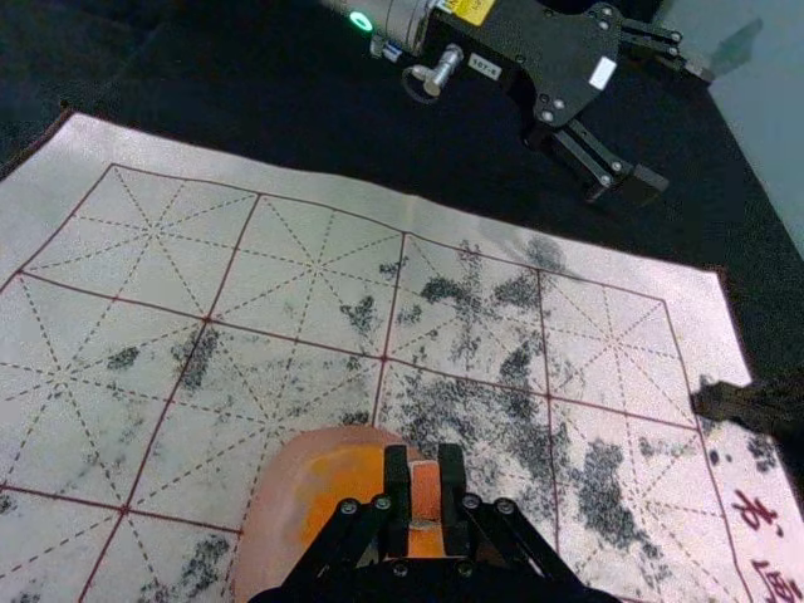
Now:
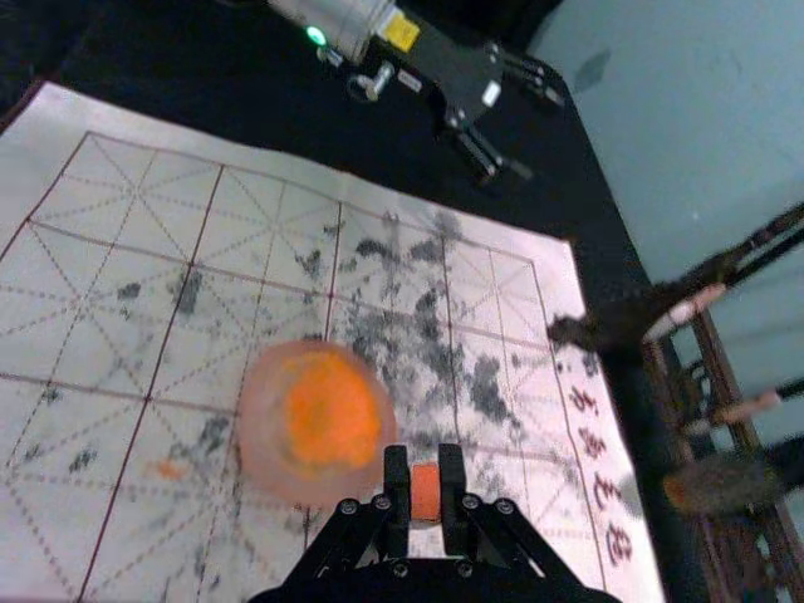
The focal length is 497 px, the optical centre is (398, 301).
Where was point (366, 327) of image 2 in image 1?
[430, 401]
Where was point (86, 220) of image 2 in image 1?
[88, 268]
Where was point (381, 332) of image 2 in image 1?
[451, 408]
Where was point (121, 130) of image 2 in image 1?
[148, 159]
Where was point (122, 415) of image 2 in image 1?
[86, 535]
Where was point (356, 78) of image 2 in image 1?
[410, 69]
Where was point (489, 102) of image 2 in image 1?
[599, 85]
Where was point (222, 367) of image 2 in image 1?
[229, 463]
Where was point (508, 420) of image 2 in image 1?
[637, 544]
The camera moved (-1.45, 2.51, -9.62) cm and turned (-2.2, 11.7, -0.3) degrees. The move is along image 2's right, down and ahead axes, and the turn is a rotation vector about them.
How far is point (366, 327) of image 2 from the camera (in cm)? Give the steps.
Same point in image 1: (430, 401)
Lens distortion: small
With the camera's turn undone = (430, 401) rotated by (2.2, -11.7, 0.3) degrees = (328, 382)
Disparity in y = 382 − 327 = 55 px
Pixels from centre = 382 − 301 = 81 px
Depth = (focal length × move down − pixels from centre × move ahead) / disparity = (497 × 2.51 − 81 × (-9.62)) / 55 = (1247.47 − (-779.22)) / 55 = 2026.69 / 55 = 36.8 cm
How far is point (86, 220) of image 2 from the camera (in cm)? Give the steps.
Same point in image 1: (88, 268)
Lens distortion: small
With the camera's turn undone = (88, 268) rotated by (2.2, -11.7, 0.3) degrees = (-78, 239)
Disparity in x = -78 − 86 = -164 px
Pixels from centre = -78 − 398 = -476 px
Depth = (focal length × move right − pixels from centre × move ahead) / disparity = (497 × (-1.45) − (-476) × (-9.62)) / (-164) = (-720.65 − 4579.12) / (-164) = -5299.77 / (-164) = 32.3 cm
